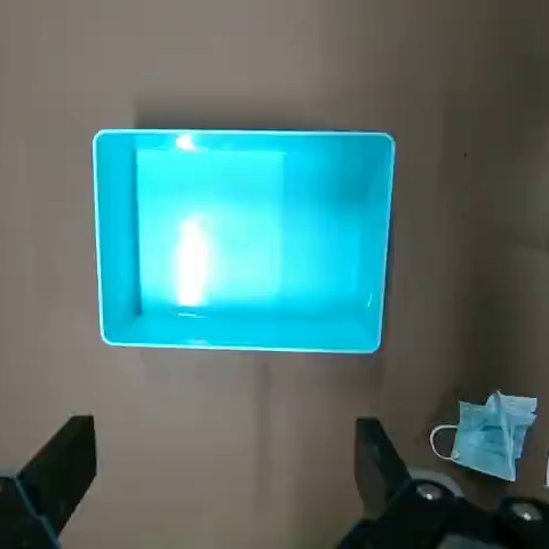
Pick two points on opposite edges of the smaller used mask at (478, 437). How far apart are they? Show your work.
Real span ≈ 10.8 cm
Edge pixels: (469, 467), (493, 394)
Apparent span = sqrt((493 - 469)^2 + (467 - 394)^2) = 77 px
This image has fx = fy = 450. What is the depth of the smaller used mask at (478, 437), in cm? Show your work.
Depth = focal length * real span / apparent span = 450 * 10.8 / 77 = 63.1 cm
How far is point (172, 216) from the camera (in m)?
0.583
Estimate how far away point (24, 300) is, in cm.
61.0
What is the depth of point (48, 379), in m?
0.630
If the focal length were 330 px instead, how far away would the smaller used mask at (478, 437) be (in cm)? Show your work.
Depth = focal length * real span / apparent span = 330 * 10.8 / 77 = 46.3 cm
